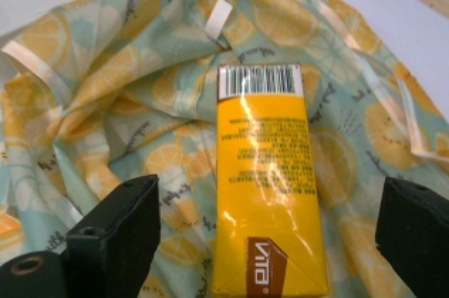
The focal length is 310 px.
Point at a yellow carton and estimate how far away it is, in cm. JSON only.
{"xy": [267, 192], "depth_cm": 11.9}
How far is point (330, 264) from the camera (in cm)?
16.5
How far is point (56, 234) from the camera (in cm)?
12.4
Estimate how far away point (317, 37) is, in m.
0.19
